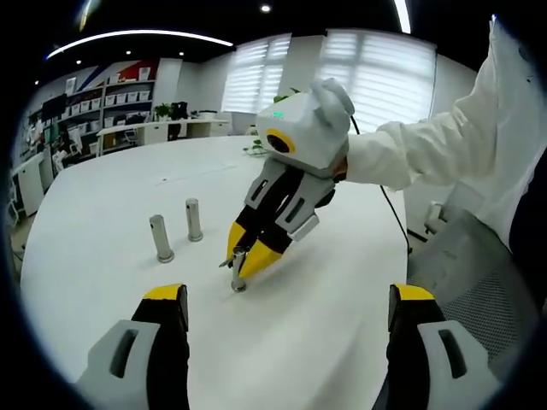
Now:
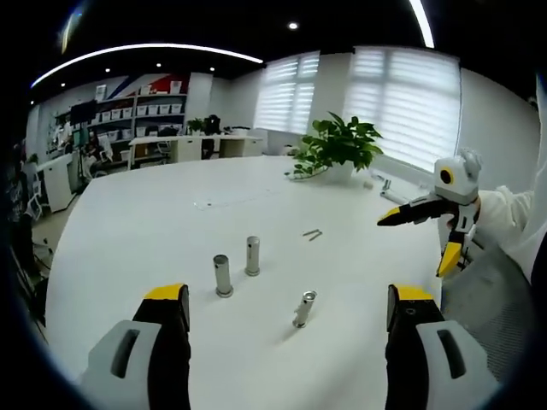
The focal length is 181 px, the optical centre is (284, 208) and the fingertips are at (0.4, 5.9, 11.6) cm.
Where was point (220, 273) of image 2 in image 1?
[157, 235]
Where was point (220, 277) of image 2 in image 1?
[157, 240]
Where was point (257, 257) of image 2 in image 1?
[198, 220]
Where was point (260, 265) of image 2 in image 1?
[203, 230]
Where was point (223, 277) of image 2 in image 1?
[160, 239]
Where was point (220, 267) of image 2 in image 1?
[156, 228]
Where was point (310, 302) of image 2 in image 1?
[240, 257]
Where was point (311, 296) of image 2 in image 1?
[240, 250]
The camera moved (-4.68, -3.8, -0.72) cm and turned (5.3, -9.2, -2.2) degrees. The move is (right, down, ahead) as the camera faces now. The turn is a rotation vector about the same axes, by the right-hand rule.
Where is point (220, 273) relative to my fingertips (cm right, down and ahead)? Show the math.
In image 1: (157, 235)
Lens distortion: too large to triangulate
Depth by eye ≈ 20.8 cm
Right of the camera ≈ -8.1 cm
Down from the camera ≈ 8.2 cm
From the fingertips = (right, down, depth) − fingertips = (-8.1, 8.2, 20.8) − (0.4, 5.9, 11.6) = (-8.5, 2.3, 9.2) cm
Between the fingers? no
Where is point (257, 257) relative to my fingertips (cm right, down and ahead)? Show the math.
In image 1: (198, 220)
Lens distortion: too large to triangulate
Depth by eye ≈ 26.6 cm
Right of the camera ≈ -4.1 cm
Down from the camera ≈ 7.5 cm
From the fingertips = (right, down, depth) − fingertips = (-4.1, 7.5, 26.6) − (0.4, 5.9, 11.6) = (-4.5, 1.6, 15.0) cm
Between the fingers? no
